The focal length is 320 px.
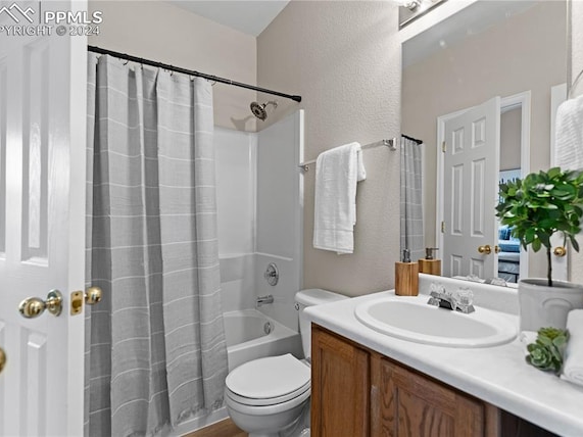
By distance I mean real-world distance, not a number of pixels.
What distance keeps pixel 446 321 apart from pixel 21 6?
1.59 metres

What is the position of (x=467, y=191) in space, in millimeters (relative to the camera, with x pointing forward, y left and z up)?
(1181, -666, 102)

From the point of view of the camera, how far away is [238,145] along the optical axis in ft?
8.75

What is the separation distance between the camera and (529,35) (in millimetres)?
1010

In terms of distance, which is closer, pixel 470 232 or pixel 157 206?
pixel 470 232

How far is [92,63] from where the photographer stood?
1.62 m

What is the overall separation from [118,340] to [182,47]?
2.05 meters

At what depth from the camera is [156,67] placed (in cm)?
187

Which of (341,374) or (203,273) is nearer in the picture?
(341,374)

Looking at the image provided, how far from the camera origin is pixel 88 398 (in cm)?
154

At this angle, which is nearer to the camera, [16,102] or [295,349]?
[16,102]

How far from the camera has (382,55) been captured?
4.96 feet

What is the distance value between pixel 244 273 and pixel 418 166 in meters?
1.72

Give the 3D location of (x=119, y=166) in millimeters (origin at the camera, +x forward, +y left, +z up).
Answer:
(1694, 898, 271)

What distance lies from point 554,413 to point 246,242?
2.32 m

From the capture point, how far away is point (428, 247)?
1.32 meters

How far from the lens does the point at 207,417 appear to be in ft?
6.06

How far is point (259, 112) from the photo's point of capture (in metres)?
2.42

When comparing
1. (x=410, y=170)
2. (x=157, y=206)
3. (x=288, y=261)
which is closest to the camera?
(x=410, y=170)

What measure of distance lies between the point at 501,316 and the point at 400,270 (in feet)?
1.27

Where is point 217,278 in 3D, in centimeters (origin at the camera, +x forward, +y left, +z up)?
(192, 44, -36)

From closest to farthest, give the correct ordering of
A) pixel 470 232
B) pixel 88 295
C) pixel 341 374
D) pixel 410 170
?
pixel 88 295 → pixel 341 374 → pixel 470 232 → pixel 410 170

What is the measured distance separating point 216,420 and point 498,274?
1709mm
